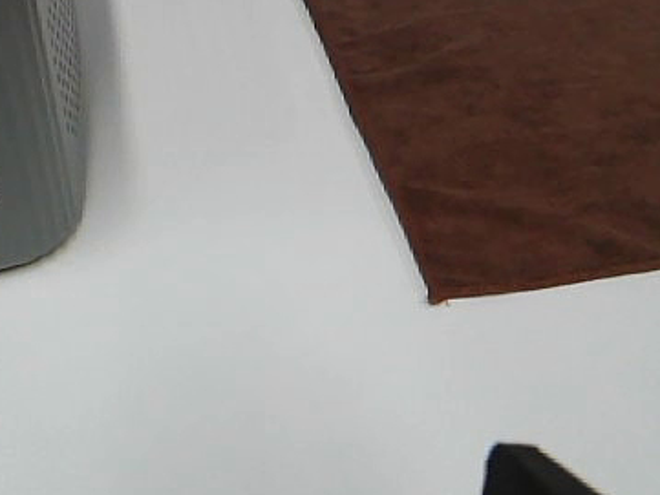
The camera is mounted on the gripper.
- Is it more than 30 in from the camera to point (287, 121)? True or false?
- False
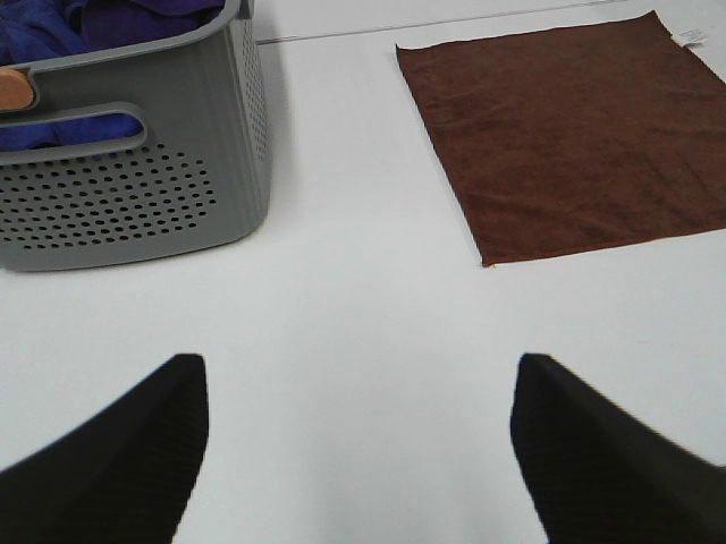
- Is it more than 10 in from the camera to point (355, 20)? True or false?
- True
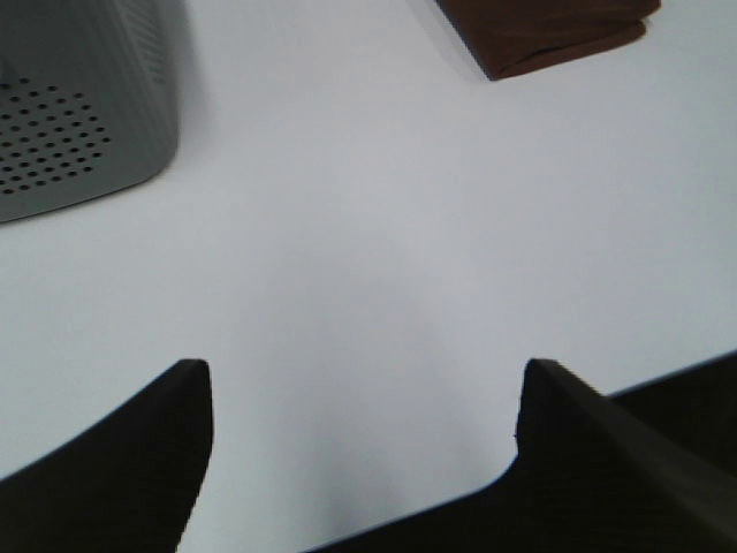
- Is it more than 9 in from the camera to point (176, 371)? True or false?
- False
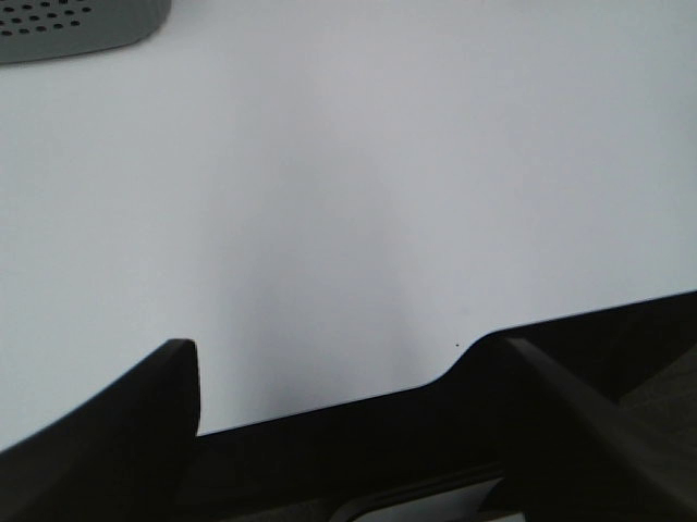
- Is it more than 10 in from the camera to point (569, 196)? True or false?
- True
